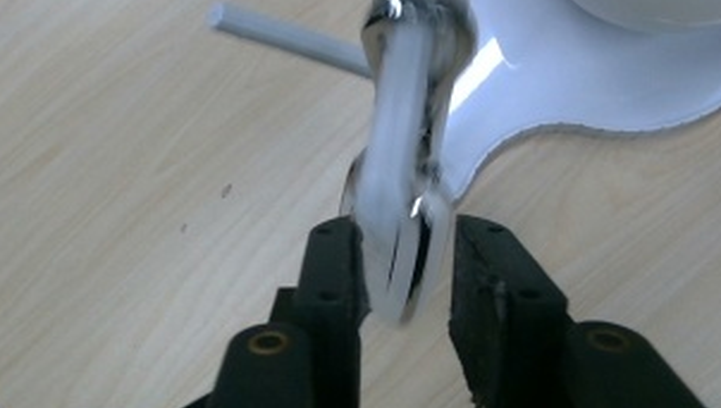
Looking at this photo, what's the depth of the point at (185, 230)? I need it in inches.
11.9
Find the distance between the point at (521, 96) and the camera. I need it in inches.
10.8
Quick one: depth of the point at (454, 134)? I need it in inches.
10.9
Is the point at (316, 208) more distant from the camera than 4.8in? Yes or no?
Yes.
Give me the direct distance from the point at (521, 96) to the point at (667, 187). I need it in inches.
3.6
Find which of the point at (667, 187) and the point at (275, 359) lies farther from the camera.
point at (667, 187)
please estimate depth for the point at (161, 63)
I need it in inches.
12.5
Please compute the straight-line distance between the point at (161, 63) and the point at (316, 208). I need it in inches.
5.2
